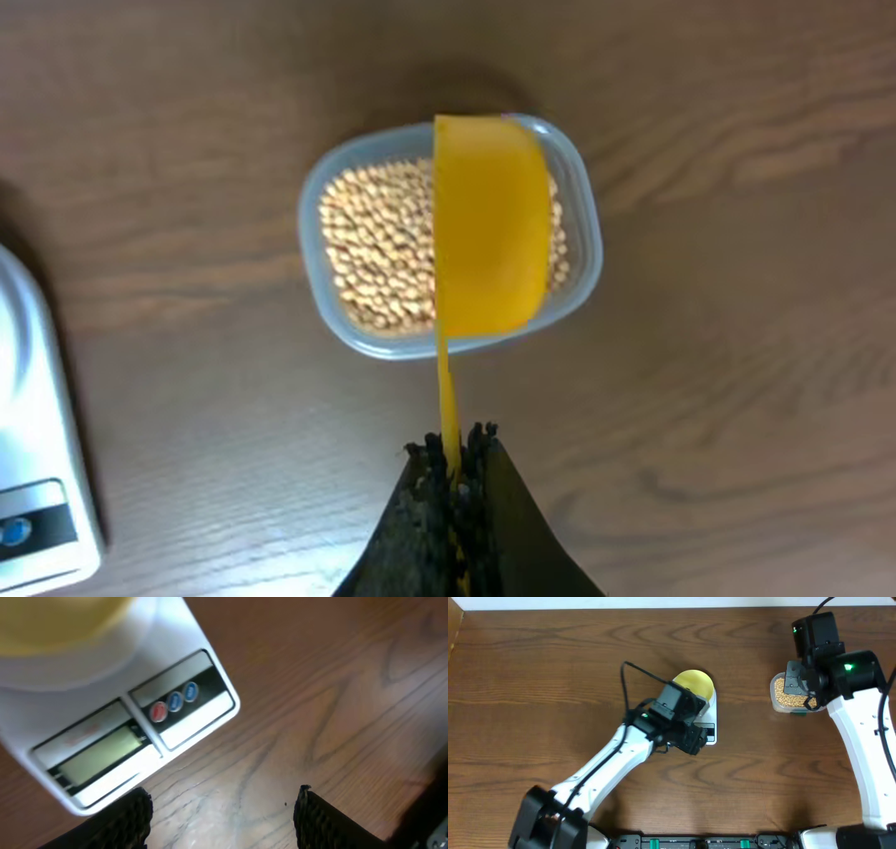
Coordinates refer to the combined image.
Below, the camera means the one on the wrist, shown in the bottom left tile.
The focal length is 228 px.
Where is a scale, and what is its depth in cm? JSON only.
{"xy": [183, 641], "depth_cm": 17.3}
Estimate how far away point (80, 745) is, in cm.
15.5
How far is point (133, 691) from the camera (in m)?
0.16
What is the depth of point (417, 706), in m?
0.29
